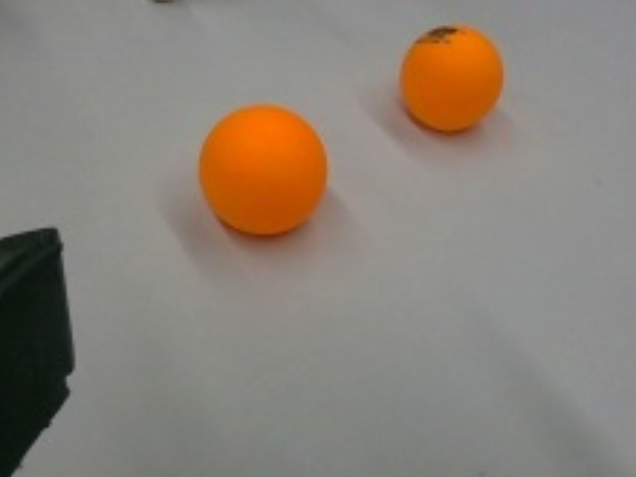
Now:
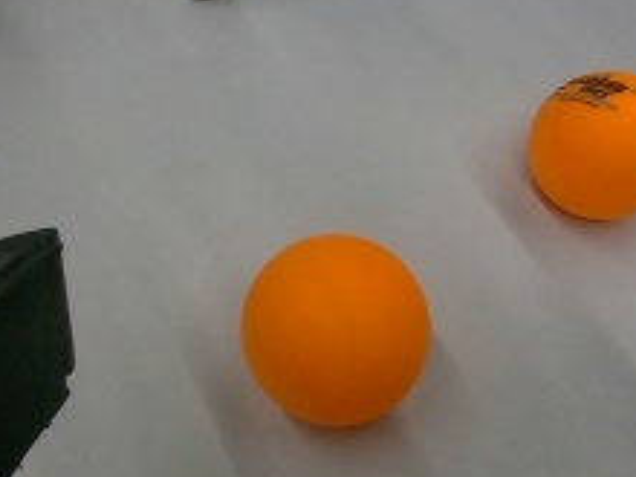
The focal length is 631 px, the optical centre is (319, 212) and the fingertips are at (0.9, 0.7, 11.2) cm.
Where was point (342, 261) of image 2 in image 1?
[268, 119]
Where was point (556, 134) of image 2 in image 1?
[414, 67]
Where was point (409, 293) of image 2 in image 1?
[312, 138]
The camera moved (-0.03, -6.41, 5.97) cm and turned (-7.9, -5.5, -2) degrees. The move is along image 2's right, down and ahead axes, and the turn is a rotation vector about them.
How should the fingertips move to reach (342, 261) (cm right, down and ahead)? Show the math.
Same point in image 1: (268, 119)
Lens distortion: small
Without the rotation = (268, 119) rotated by (7.9, 5.5, 2) degrees = (333, 27)
Disparity in y = 27 - 261 = -234 px
Pixels from centre = 27 - 212 = -185 px
Depth = (focal length × move down - pixels from centre × move ahead) / disparity = (631 × (-6.41) - (-185) × 5.97) / (-234) = (-4044.71 - (-1104.45)) / (-234) = -2940.26 / (-234) = 12.6 cm
Right of the camera = (x - centre x) × depth / focal length = (342 - 319) × 12.6 / 631 = 0.5 cm
Down from the camera = (y - centre y) × depth / focal length = (261 - 212) × 12.6 / 631 = 1.0 cm
From the fingertips = (right, down, depth) - fingertips = (0.5, 1.0, 12.6) - (0.9, 0.7, 11.2) = (-0.4, 0.3, 1.4) cm
Between the fingers? maybe
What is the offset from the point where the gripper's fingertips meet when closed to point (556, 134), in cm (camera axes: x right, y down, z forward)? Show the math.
Same point in image 1: (414, 67)
Lens distortion: small
Without the rotation = (414, 67) rotated by (7.9, 5.5, 2) degrees = (490, -28)
Disparity in y = -28 - 134 = -162 px
Pixels from centre = -28 - 212 = -240 px
Depth = (focal length × move down - pixels from centre × move ahead) / disparity = (631 × (-6.41) - (-240) × 5.97) / (-162) = (-4044.71 - (-1432.8)) / (-162) = -2611.91 / (-162) = 16.1 cm
Right of the camera = (x - centre x) × depth / focal length = (556 - 319) × 16.1 / 631 = 6.0 cm
Down from the camera = (y - centre y) × depth / focal length = (134 - 212) × 16.1 / 631 = -2.0 cm
From the fingertips = (right, down, depth) - fingertips = (6.0, -2.0, 16.1) - (0.9, 0.7, 11.2) = (5.1, -2.7, 4.9) cm
Between the fingers? no
